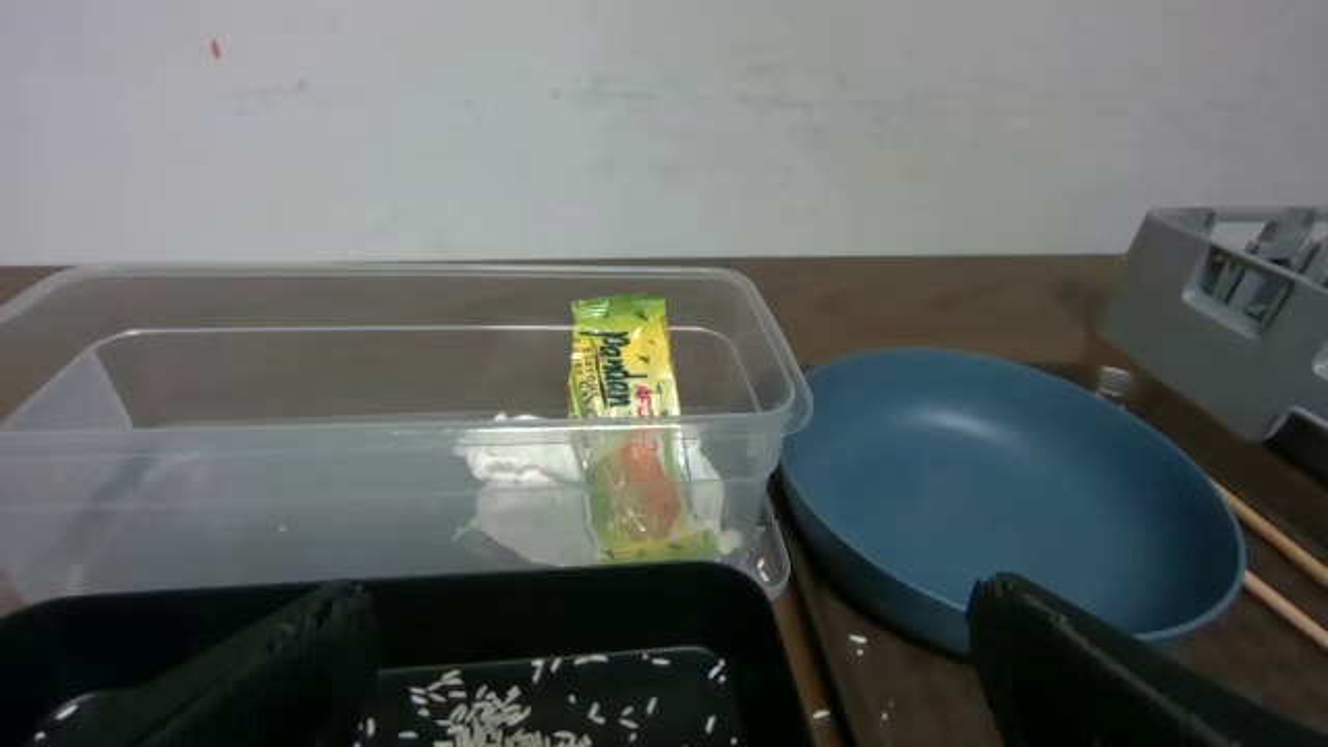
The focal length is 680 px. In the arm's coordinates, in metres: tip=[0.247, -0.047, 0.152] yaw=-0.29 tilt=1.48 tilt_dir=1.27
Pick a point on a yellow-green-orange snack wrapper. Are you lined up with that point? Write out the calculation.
Yellow-green-orange snack wrapper: pixel (619, 382)
Going straight down, the gripper lands: below the picture
Offset right in the picture ≈ -0.016 m
Offset up in the picture ≈ 0.203 m
Picture right, in the arm's axes = (cos(yaw), sin(yaw)) = (cos(-0.29), sin(-0.29)) = (0.958, -0.286)
Picture up, in the arm's axes = (-sin(yaw), cos(yaw)) = (0.286, 0.958)
Move = offset right * picture right + offset up * picture up = -0.016 * (0.958, -0.286) + 0.203 * (0.286, 0.958) = (0.043, 0.199) m
Target = tip + move = (0.247, -0.047) + (0.043, 0.199) = (0.290, 0.152) m
Length of the move = sqrt(0.043^2 + 0.199^2) = 0.204 m
Lined up (within 0.02 m)? 0.204 >= 0.02, so no
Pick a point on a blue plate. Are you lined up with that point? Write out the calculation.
Blue plate: pixel (970, 474)
Going straight down, the gripper lands: below the picture
Offset right in the picture ≈ 0.179 m
Offset up in the picture ≈ 0.226 m
Picture right, in the arm's axes = (cos(yaw), sin(yaw)) = (cos(-0.29), sin(-0.29)) = (0.958, -0.286)
Picture up, in the arm's axes = (-sin(yaw), cos(yaw)) = (0.286, 0.958)
Move = offset right * picture right + offset up * picture up = 0.179 * (0.958, -0.286) + 0.226 * (0.286, 0.958) = (0.236, 0.165) m
Target = tip + move = (0.247, -0.047) + (0.236, 0.165) = (0.483, 0.118) m
Length of the move = sqrt(0.236^2 + 0.165^2) = 0.288 m
Lined up (within 0.02 m)? 0.288 >= 0.02, so no
